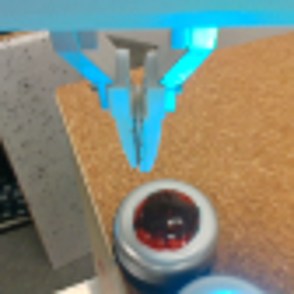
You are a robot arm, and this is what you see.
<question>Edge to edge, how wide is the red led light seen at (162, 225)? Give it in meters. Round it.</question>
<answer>To fit around the red led light seen at (162, 225), the fingers should spread 0.04 m.</answer>
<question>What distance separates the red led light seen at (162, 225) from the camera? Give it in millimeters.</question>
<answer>The red led light seen at (162, 225) is at a depth of 224 mm.</answer>
